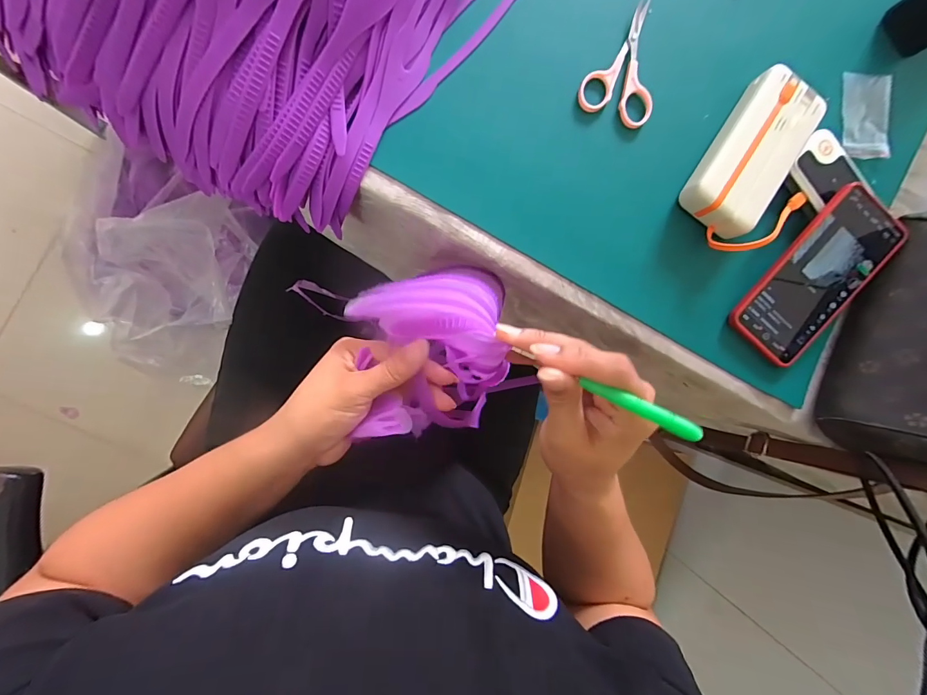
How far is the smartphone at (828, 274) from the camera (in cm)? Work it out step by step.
Opposite edges: (882, 205), (753, 345)
Actual size across the line of sight ≈ 17.4 cm
Size in pixels = √((882 - 753)² + (345 - 205)²) = 190 px
Focal length ≈ 400 px
Depth = focal length · actual size / size in pixels = 400 · 17.4 / 190 = 36.6 cm
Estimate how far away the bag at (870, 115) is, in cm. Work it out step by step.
Opposite edges: (867, 74), (864, 159)
Actual size across the line of sight ≈ 8.3 cm
Size in pixels = √((867 - 864)² + (159 - 74)²) = 85 px
Depth = focal length · actual size / size in pixels = 400 · 8.3 / 85 = 39.1 cm
